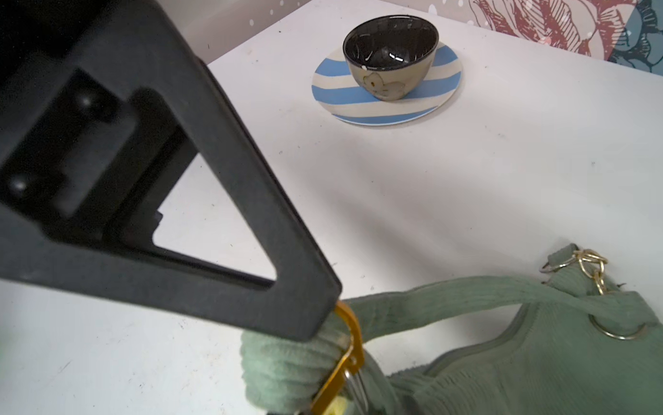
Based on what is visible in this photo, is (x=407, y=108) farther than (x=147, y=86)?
Yes

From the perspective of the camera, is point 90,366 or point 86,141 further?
point 90,366

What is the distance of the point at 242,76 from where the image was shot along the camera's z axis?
537mm

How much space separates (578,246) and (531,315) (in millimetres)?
93

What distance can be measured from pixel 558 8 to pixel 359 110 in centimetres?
31.3

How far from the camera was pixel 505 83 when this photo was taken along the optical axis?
41.6 cm

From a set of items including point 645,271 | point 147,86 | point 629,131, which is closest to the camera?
point 147,86

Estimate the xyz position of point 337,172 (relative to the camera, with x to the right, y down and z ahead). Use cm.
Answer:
(0.8, -3.6, 37.2)

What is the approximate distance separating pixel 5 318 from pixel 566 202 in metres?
0.568

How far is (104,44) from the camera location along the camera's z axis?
70 mm

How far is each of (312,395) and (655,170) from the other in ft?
1.292

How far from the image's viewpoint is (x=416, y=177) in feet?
1.142

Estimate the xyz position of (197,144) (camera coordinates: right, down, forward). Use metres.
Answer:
(-0.030, -0.013, 0.074)

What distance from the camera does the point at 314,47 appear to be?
1.807ft

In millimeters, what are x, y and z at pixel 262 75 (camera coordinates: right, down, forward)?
(-107, -193, 526)

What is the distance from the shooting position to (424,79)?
17.24 inches

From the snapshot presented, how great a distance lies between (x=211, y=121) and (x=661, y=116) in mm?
472

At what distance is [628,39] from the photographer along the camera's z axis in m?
0.413

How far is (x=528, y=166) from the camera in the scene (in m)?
0.332

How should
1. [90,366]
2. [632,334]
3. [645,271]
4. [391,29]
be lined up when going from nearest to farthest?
[632,334] < [645,271] < [90,366] < [391,29]

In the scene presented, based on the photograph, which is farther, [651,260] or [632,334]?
[651,260]

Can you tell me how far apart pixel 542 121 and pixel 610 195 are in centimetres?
10.9

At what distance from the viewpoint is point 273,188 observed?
0.079 m
